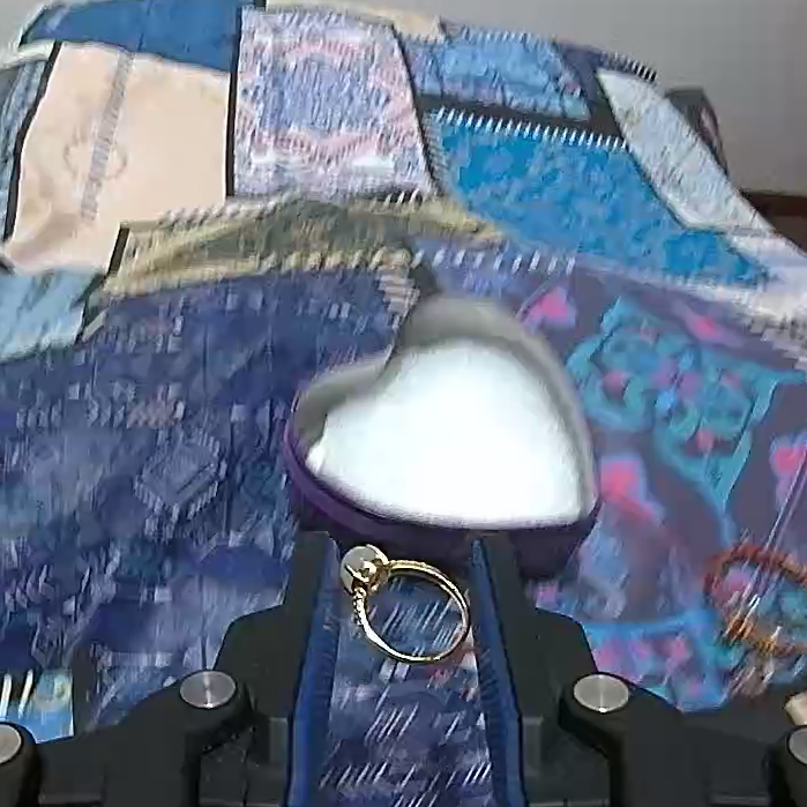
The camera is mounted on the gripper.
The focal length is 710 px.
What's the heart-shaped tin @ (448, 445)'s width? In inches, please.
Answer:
3.8in
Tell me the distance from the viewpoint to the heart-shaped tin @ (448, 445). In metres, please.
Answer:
0.233m
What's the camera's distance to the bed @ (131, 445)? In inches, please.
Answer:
9.2in
